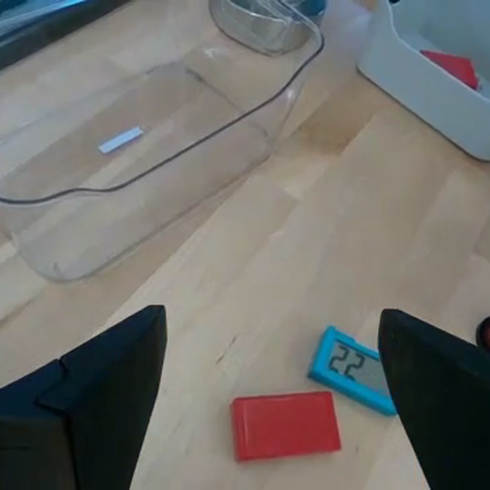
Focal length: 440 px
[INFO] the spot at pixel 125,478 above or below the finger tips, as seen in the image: below
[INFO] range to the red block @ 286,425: 260 millimeters
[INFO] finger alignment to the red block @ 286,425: 23 millimeters right and 131 millimeters down
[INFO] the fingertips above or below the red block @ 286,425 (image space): above
